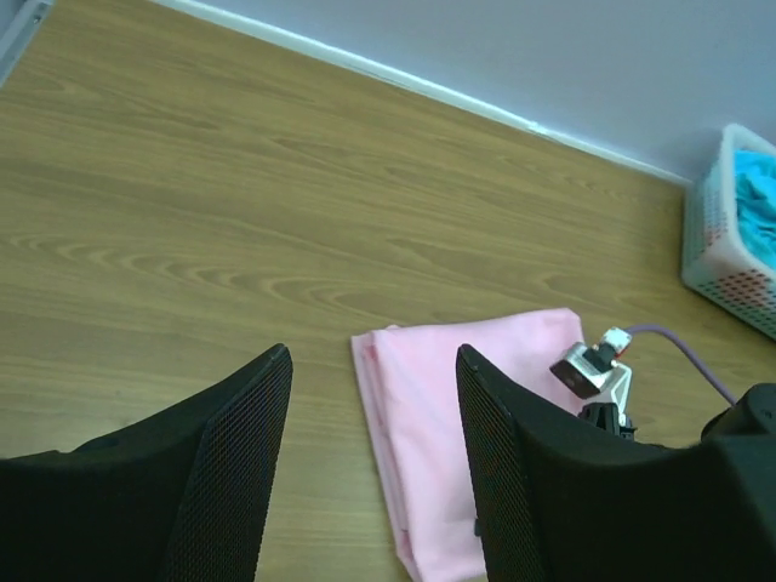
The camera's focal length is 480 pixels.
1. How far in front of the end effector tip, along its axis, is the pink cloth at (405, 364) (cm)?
13.6cm
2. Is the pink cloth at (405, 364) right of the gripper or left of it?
right
